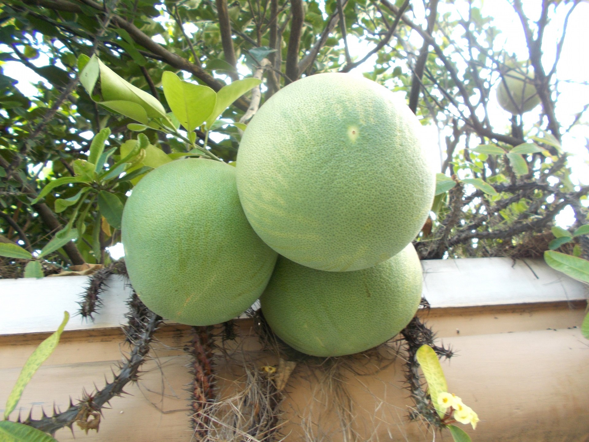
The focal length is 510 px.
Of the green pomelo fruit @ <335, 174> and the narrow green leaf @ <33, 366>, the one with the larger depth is the narrow green leaf.
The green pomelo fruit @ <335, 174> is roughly 0.149 meters across.
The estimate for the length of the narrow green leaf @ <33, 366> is 0.103 meters.
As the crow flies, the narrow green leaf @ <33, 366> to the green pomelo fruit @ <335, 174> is 0.298 meters.
